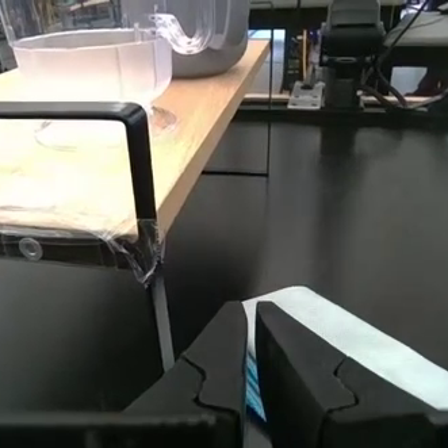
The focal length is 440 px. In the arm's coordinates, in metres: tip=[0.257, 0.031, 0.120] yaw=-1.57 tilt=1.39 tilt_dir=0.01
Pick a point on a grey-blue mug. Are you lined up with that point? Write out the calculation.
Grey-blue mug: at (210, 31)
Spot straight below the gripper: below the picture
Error right in the picture ≈ -0.010 m
Error up in the picture ≈ 0.214 m
Picture right, in the arm's axes = (cos(yaw), sin(yaw)) = (cos(-1.57), sin(-1.57)) = (0.001, -1.000)
Picture up, in the arm's axes = (-sin(yaw), cos(yaw)) = (1.000, 0.001)
Move = error right · picture right + error up · picture up = -0.010 · (0.001, -1.000) + 0.214 · (1.000, 0.001) = (0.214, 0.010) m
Target = tip + move = (0.257, 0.031) + (0.214, 0.010) = (0.471, 0.041) m
Length of the move = √(0.214² + 0.010²) = 0.214 m
Lined up (within 0.02 m)? 0.214 ≥ 0.02, so no
